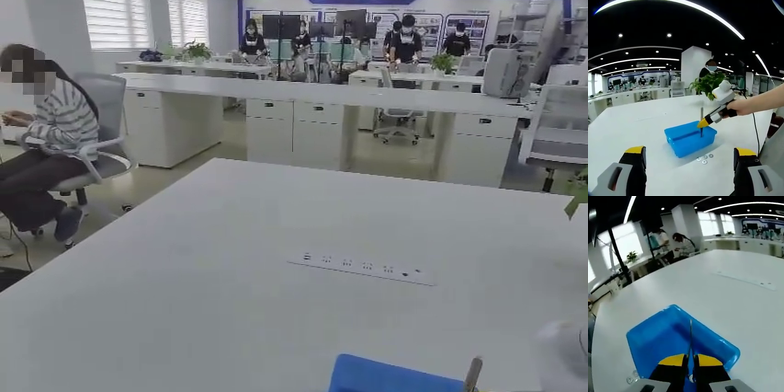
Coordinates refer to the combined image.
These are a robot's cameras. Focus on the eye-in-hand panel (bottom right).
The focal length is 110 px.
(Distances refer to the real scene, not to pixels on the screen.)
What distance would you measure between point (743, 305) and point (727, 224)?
6899 millimetres

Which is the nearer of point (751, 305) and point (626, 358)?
point (626, 358)

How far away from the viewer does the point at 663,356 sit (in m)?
0.170

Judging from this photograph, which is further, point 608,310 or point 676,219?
point 676,219

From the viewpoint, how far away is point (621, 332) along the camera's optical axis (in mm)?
259

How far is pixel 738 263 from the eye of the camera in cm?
53.1

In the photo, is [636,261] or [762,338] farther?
[636,261]

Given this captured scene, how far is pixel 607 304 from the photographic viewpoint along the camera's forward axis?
0.482m

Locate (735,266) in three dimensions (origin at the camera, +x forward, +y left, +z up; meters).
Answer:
(0.494, -0.257, 0.147)

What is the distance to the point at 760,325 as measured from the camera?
17.6cm

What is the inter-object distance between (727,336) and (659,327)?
14.2 centimetres

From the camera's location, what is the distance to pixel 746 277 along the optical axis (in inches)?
14.43

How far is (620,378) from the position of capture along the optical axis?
13.3 cm

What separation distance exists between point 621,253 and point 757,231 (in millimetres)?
5953

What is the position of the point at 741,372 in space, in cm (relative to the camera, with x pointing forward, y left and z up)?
(11.4, -8.6, -11.9)

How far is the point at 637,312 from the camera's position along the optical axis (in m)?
0.331

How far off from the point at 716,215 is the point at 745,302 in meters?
6.590
